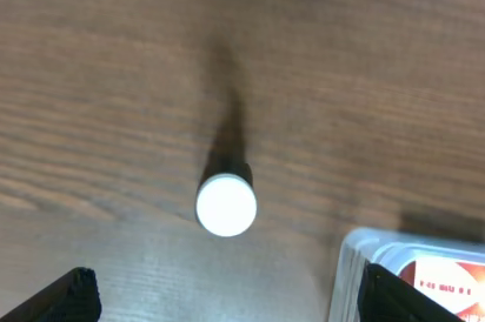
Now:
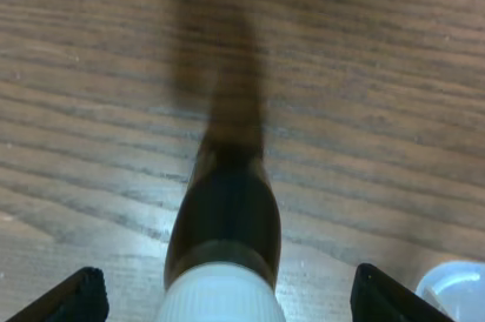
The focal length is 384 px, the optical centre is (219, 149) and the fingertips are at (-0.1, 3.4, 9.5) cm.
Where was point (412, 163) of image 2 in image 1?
[332, 168]
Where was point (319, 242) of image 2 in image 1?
[281, 219]
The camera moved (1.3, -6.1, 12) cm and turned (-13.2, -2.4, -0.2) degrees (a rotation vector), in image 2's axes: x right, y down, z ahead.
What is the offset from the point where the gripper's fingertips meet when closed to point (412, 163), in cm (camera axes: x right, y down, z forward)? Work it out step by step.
Match in image 1: (332, 168)
Lens distortion: small
With the camera's turn undone = (332, 168) rotated by (13.2, 2.4, 0.2) degrees = (352, 79)
Disparity in y = 79 - 163 = -84 px
Pixels from centre = 79 - 149 = -70 px
Depth = (focal length * move down - pixels from centre * move ahead) / disparity = (384 * (-6.1) - (-70) * 12) / (-84) = (-2342.4 - (-840)) / (-84) = -1502.4 / (-84) = 17.9 cm
Right of the camera = (x - centre x) * depth / focal length = (412 - 219) * 17.9 / 384 = 9.0 cm
Down from the camera = (y - centre y) * depth / focal length = (163 - 149) * 17.9 / 384 = 0.7 cm
Offset = (right, down, depth) - fingertips = (9.0, 0.7, 17.9) - (-0.1, 3.4, 9.5) = (9.1, -2.7, 8.4) cm
Is that point where the fingertips would close? no
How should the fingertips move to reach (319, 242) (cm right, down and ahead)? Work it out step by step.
Match in image 1: (281, 219)
Lens distortion: small
With the camera's turn undone = (281, 219) rotated by (13.2, 2.4, 0.2) degrees = (297, 130)
Disparity in y = 130 - 242 = -112 px
Pixels from centre = 130 - 149 = -19 px
Depth = (focal length * move down - pixels from centre * move ahead) / disparity = (384 * (-6.1) - (-19) * 12) / (-112) = (-2342.4 - (-228)) / (-112) = -2114.4 / (-112) = 18.9 cm
Right of the camera = (x - centre x) * depth / focal length = (319 - 219) * 18.9 / 384 = 4.9 cm
Down from the camera = (y - centre y) * depth / focal length = (242 - 149) * 18.9 / 384 = 4.6 cm
Offset = (right, down, depth) - fingertips = (4.9, 4.6, 18.9) - (-0.1, 3.4, 9.5) = (5.0, 1.2, 9.4) cm
Is that point where the fingertips would close? no
